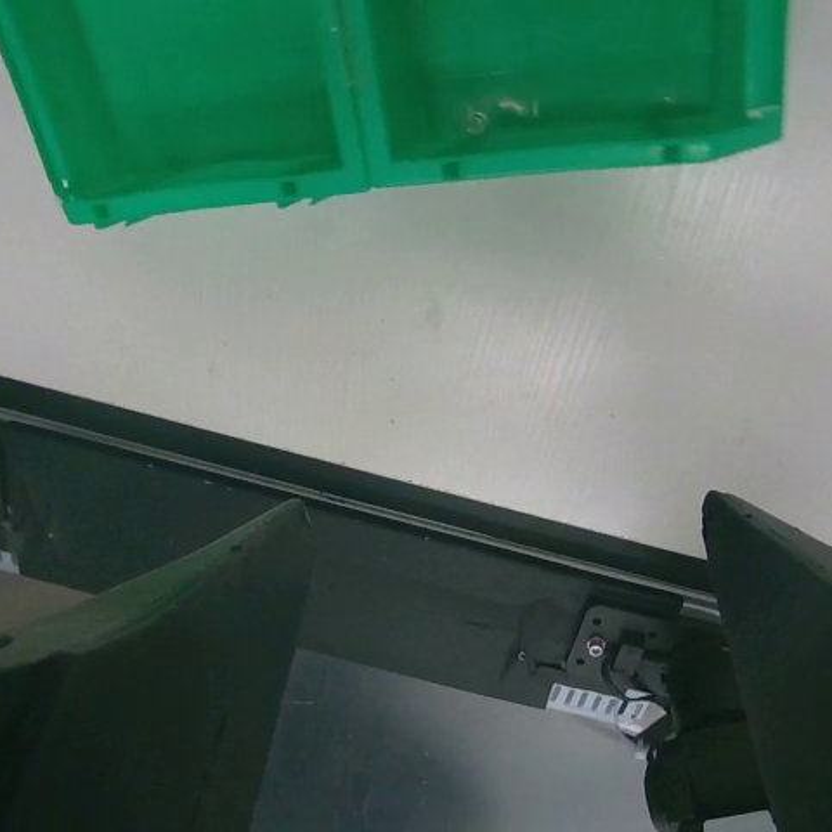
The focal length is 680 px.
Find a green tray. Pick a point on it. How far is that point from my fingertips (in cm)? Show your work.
Where the fingertips would meet: at (499, 509), depth ≈ 14.9 cm
Green tray: at (167, 104), depth ≈ 35.2 cm
Ahead = object depth - fingertip depth = 35.2 - 14.9 = 20.3 cm
Right of the fingertips ≈ -17.6 cm
Down from the fingertips ≈ -18.9 cm
Total distance = sqrt(ahead^2 + right^2 + down^2) = sqrt(20.3^2 + (-17.6)^2 + (-18.9)^2) = 32.8 cm
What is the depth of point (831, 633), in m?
0.089
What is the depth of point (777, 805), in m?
0.109
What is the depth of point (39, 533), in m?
0.487
